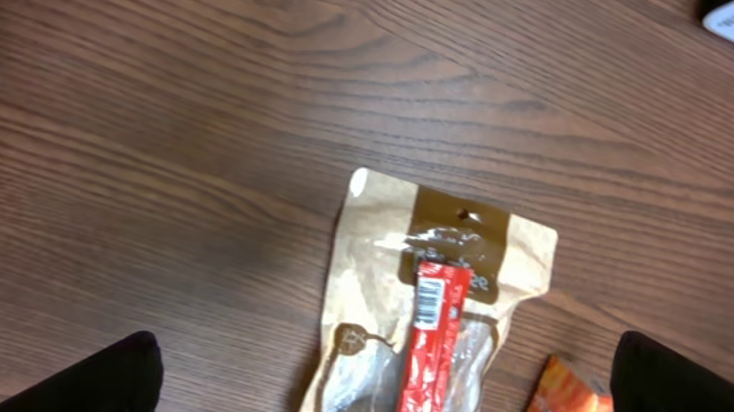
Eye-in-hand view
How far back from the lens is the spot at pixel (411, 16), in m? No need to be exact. roughly 0.27 m
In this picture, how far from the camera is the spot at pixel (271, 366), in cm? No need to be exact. roughly 30 cm
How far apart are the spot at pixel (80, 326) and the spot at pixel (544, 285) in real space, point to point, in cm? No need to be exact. roughly 31 cm
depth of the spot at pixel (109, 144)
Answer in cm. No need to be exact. roughly 26 cm
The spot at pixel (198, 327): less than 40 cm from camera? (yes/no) yes
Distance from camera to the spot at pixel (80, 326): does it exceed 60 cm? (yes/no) no
